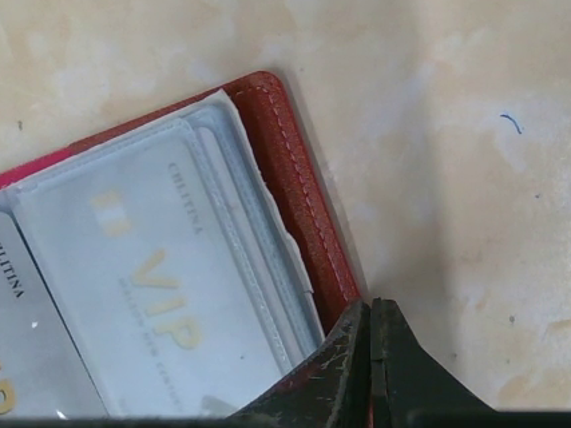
- the point at x=225, y=74 depth (from camera) (millimetres): 153
- viewer distance to the point at x=42, y=300 (millimetres): 166
- the point at x=250, y=332 distance from lens (millimetres): 153
- farther item, the point at x=338, y=411 vs the point at x=122, y=109: point at x=122, y=109
- range to the point at x=232, y=369 (millimetres): 156
- viewer distance to the point at x=415, y=72 (millimetres): 139
